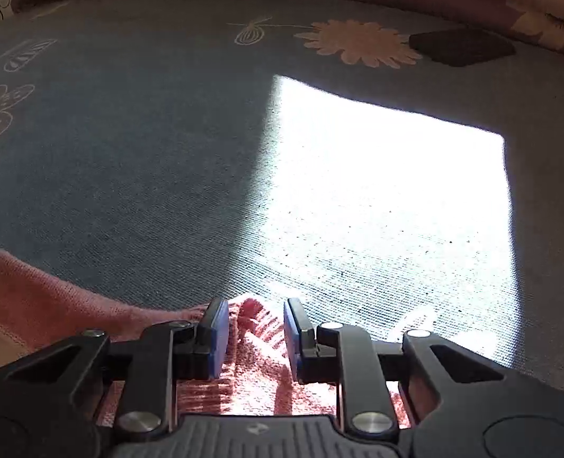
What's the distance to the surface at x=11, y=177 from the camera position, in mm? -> 274mm
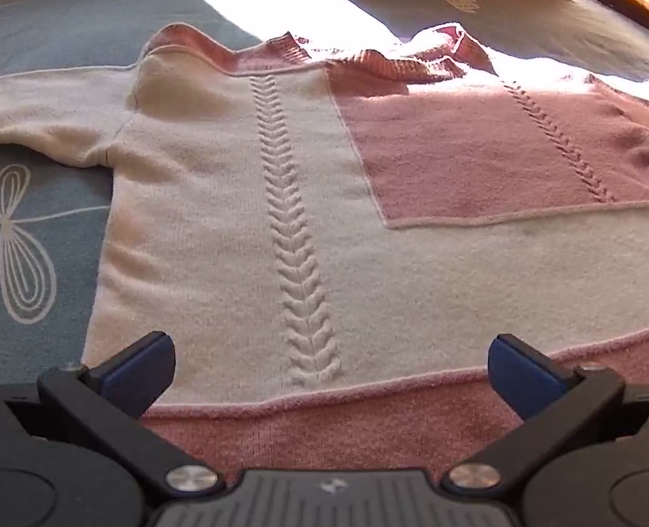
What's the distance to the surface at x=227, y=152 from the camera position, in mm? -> 308mm
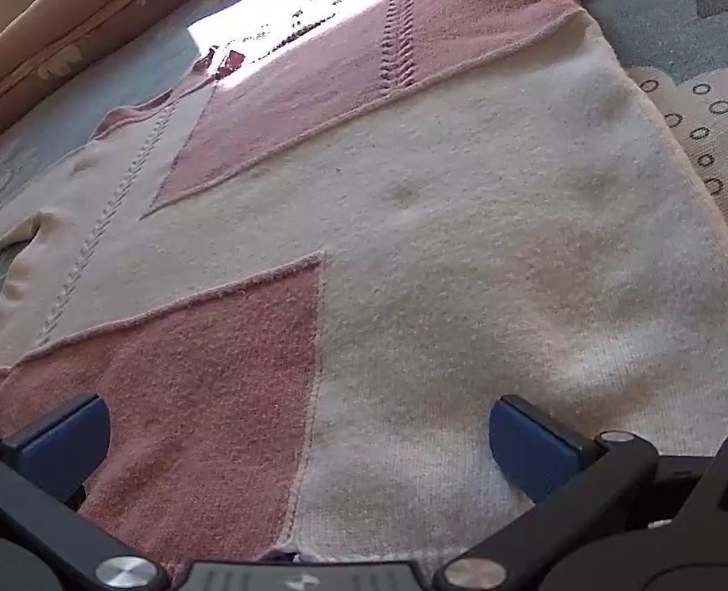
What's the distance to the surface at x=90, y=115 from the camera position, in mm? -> 705mm
